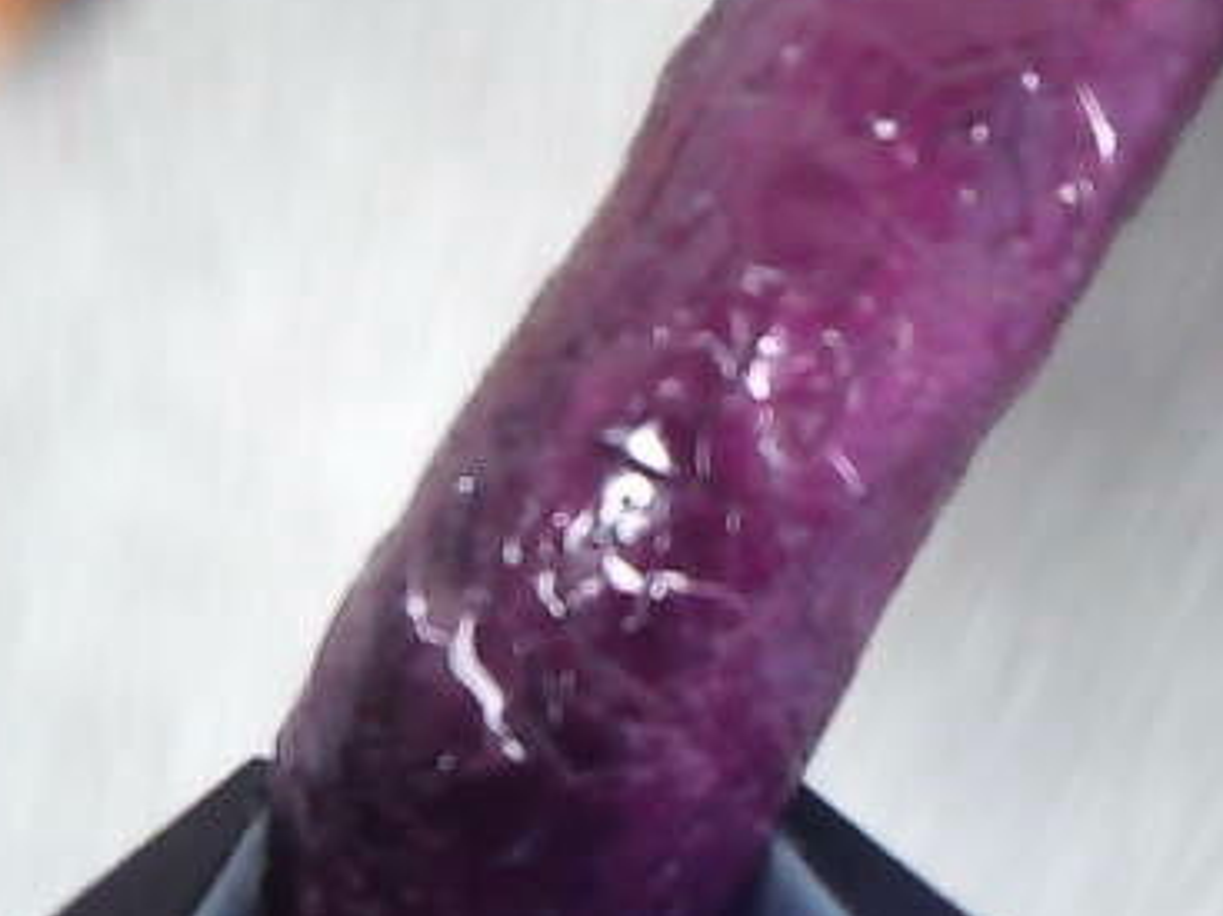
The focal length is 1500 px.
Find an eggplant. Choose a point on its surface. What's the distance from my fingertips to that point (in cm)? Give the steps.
Where the fingertips would meet: pixel (511, 794), depth ≈ 13.4 cm
Eggplant: pixel (578, 677), depth ≈ 9.5 cm
Ahead = object depth − fingertip depth = 9.5 − 13.4 = -3.9 cm
Right of the fingertips ≈ 0.4 cm
Down from the fingertips ≈ -1.5 cm
Distance = √(ahead² + right² + down²) = √((-3.9)² + 0.4² + (-1.5)²) = 4.2 cm
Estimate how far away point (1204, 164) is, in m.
0.235
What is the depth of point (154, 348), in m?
0.280
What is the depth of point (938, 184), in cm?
9.3
